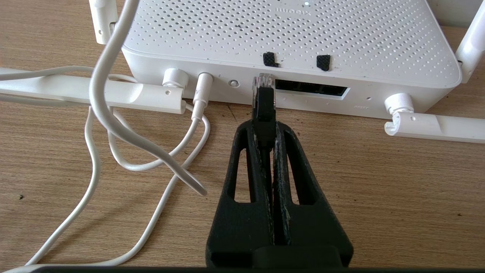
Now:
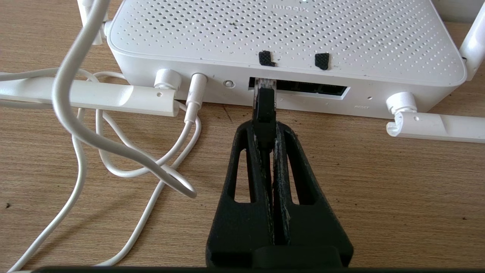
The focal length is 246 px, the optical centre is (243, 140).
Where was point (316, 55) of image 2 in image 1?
[318, 57]
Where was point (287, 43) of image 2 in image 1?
[290, 45]
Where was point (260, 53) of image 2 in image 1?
[264, 54]
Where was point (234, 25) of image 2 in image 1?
[239, 27]
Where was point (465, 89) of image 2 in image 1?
[461, 92]
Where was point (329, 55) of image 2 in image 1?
[330, 56]
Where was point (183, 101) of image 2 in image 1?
[189, 100]
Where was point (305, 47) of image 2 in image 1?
[308, 49]
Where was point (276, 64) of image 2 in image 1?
[279, 65]
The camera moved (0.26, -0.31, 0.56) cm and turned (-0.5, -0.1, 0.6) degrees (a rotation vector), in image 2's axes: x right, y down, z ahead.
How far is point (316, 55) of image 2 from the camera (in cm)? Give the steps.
In image 1: (318, 57)
Lens distortion: small
With the camera's turn undone = (318, 57) rotated by (0.5, 0.1, -0.6) degrees = (318, 54)
Parallax in x = 318 - 316 = 2 px, too small to triangulate
Depth ≈ 13.6 cm
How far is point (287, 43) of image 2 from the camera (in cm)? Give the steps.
In image 1: (290, 45)
Lens distortion: small
With the camera's turn undone = (290, 45) rotated by (0.5, 0.1, -0.6) degrees = (290, 42)
Parallax in x = 290 - 287 = 3 px, too small to triangulate
Depth ≈ 14.1 cm
